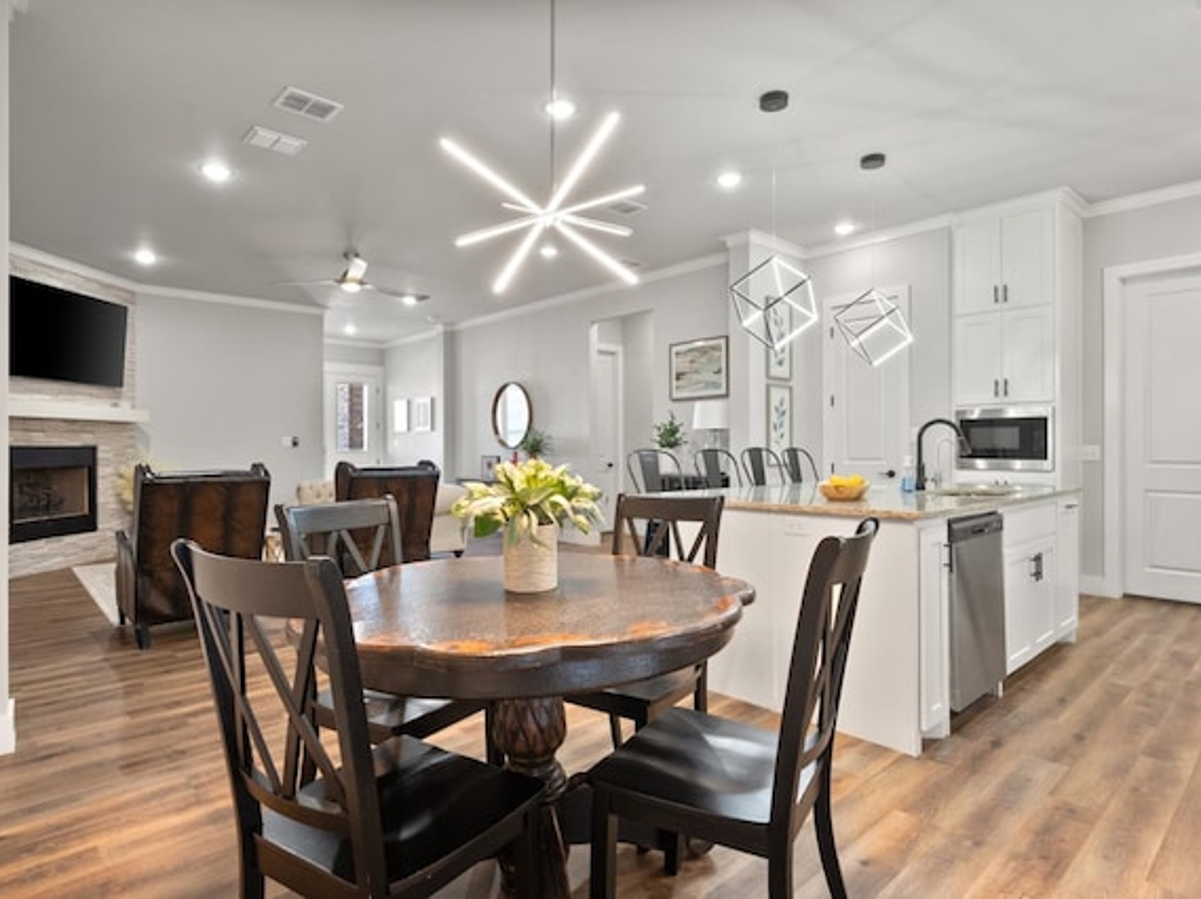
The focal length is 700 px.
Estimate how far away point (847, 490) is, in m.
3.008
